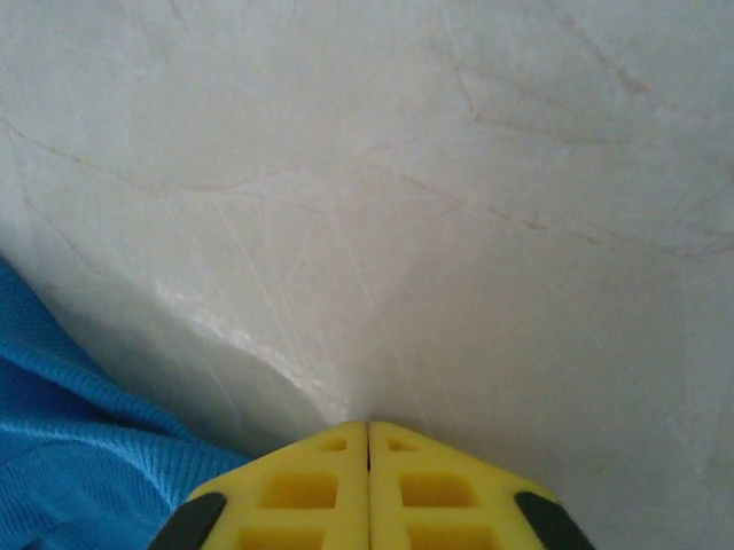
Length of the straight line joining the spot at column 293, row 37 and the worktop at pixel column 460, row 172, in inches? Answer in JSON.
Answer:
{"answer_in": 1.5}
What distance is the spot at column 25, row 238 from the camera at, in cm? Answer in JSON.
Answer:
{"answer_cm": 11.5}
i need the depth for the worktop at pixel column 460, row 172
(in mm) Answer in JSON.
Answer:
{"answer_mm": 75}
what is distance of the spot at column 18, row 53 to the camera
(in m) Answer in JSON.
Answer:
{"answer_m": 0.100}
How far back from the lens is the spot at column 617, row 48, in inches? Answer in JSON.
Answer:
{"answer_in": 2.5}
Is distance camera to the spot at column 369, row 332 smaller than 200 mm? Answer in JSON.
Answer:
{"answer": true}
